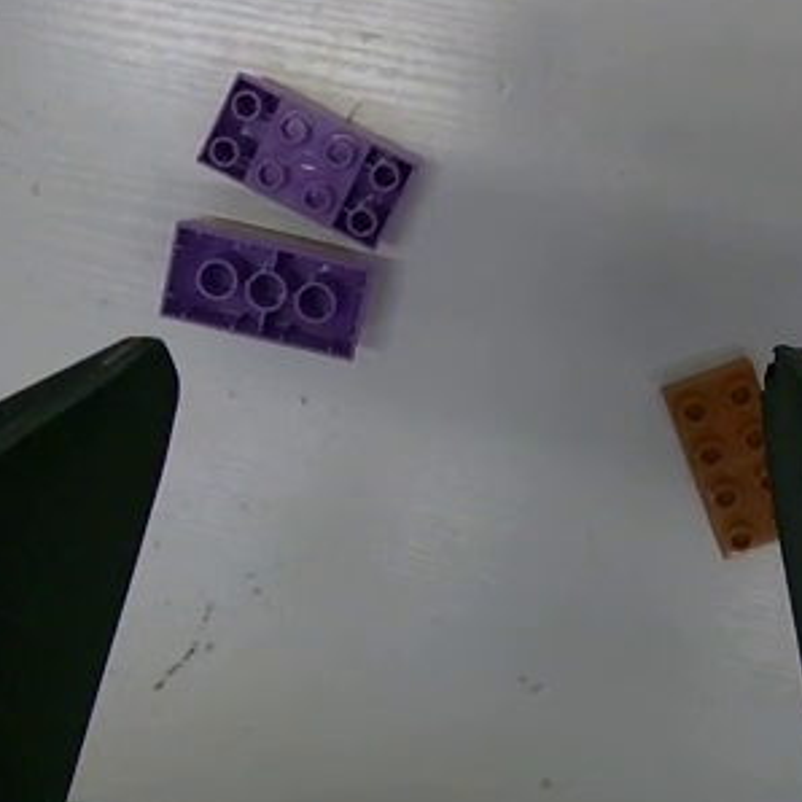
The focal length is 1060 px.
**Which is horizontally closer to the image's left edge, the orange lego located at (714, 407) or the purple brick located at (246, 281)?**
the purple brick

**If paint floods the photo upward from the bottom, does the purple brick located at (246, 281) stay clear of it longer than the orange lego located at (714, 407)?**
yes

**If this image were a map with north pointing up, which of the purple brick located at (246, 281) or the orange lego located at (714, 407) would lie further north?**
the purple brick

